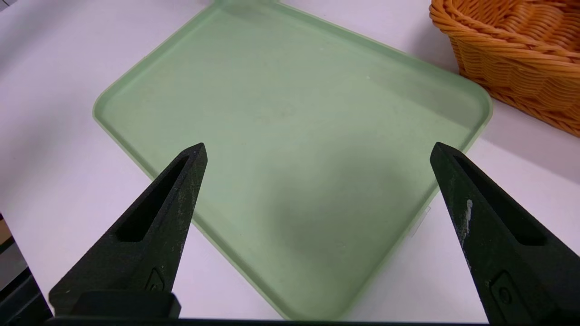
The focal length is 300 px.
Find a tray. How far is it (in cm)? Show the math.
Position in the image: (319, 112)
Edges: (198, 228), (385, 45)
Size in pixels = sqrt((385 - 198)**2 + (228 - 45)**2) = 262 px
Actual size ~ 27.3 cm
Depth = focal length * actual size / size in pixels = 300 * 27.3 / 262 = 31.3 cm
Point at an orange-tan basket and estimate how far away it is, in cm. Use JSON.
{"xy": [514, 36], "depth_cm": 19.9}
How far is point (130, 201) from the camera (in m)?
0.303
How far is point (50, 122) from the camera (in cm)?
38.5
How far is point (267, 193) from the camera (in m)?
0.274
